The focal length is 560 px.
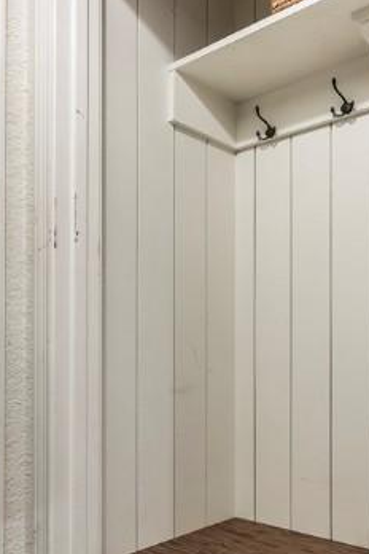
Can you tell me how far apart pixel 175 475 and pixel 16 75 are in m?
1.00

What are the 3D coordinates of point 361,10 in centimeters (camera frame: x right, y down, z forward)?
(39, -57, 127)

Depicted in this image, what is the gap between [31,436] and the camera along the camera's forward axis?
119cm

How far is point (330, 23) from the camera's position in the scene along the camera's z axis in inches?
52.9

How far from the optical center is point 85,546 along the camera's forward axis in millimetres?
1161

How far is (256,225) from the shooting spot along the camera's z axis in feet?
5.45

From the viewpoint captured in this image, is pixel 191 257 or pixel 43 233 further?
pixel 191 257

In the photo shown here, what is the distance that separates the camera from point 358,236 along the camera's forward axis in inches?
56.0

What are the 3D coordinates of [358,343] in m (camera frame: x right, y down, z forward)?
(0.44, 0.17, 1.39)

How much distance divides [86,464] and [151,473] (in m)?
0.25

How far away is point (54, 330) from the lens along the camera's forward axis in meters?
1.18

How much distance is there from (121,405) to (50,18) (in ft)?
2.76

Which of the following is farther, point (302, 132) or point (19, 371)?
point (302, 132)

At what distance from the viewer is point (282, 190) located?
5.27 ft

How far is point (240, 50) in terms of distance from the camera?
1.46 m

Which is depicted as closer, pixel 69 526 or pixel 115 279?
pixel 69 526

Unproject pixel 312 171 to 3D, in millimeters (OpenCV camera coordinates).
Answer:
(350, -276, 1541)

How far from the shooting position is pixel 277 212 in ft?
5.28

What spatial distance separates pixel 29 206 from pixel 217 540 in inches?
37.1

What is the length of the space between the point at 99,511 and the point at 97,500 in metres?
0.03

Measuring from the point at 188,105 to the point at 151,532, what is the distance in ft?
3.69
